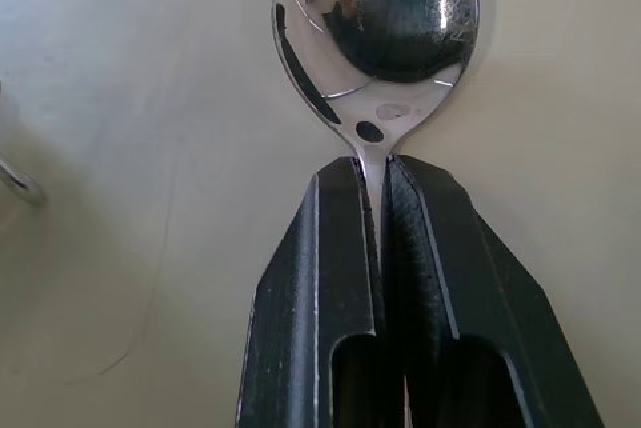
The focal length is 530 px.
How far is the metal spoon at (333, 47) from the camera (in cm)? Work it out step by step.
Physical size ≈ 4.1 cm
Edges: (272, 18), (443, 99)
Size in the image = √((443 − 272)² + (99 − 18)²) = 189 px
Depth = focal length × physical size ÷ size in the image = 530 × 4.1 ÷ 189 = 11.5 cm
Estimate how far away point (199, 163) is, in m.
0.107
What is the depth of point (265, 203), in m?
0.100
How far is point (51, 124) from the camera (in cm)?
11.6
